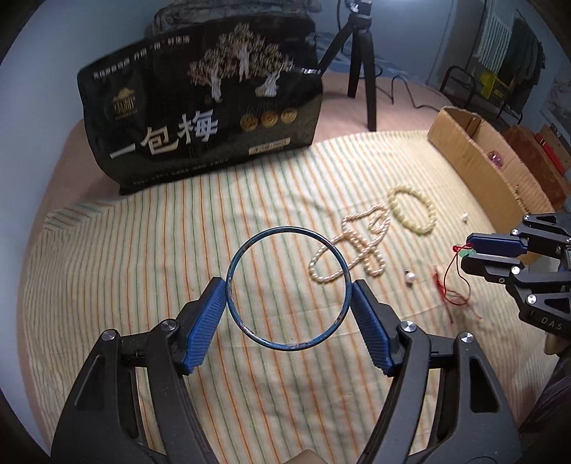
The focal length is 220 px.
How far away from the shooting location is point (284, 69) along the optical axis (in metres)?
0.170

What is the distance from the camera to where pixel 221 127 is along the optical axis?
18.5 cm

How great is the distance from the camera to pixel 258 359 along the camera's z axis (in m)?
0.128

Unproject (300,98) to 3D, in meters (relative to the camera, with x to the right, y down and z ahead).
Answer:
(0.014, -0.124, 0.189)

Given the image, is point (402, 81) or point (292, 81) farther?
point (402, 81)

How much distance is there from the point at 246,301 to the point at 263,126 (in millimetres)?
157

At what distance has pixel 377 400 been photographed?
0.111 metres

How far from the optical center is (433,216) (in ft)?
0.642

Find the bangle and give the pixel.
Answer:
(287, 288)

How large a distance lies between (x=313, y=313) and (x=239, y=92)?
197 mm

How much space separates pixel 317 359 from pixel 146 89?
256mm

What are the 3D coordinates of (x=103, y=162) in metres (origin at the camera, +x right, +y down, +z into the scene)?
(-0.178, -0.061, 0.153)

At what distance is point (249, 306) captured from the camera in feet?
0.487

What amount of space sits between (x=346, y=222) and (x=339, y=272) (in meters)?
0.050

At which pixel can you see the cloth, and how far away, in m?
(143, 257), 0.159 m

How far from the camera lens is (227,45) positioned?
0.448 ft

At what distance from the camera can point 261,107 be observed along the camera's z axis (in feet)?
0.606

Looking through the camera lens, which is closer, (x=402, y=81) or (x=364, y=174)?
(x=364, y=174)

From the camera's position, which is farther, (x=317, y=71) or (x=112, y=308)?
(x=317, y=71)
